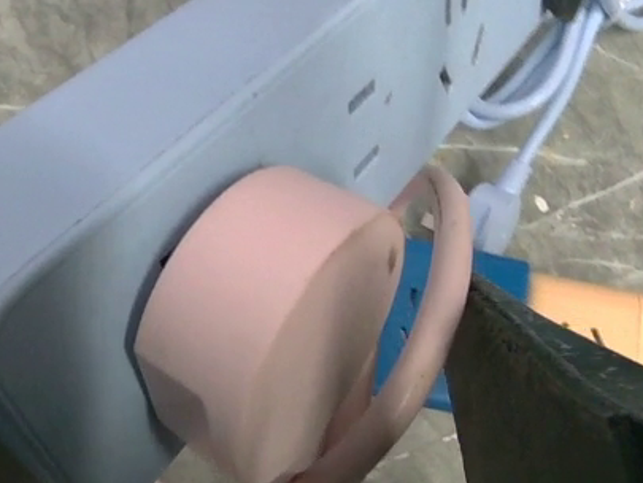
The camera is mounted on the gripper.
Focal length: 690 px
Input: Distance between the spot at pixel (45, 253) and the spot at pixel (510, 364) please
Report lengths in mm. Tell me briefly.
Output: About 69 mm apart.
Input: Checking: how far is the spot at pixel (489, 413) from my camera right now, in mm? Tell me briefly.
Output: Looks like 115 mm.
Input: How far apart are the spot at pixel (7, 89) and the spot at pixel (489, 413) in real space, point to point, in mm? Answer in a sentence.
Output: That's roughly 275 mm.
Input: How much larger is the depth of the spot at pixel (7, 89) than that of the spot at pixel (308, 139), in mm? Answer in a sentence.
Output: I'd say 208 mm.
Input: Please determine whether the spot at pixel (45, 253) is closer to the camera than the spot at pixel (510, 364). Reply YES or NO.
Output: YES.
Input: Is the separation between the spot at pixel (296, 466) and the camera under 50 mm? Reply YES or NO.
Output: NO.
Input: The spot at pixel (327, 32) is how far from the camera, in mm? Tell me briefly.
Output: Roughly 91 mm.
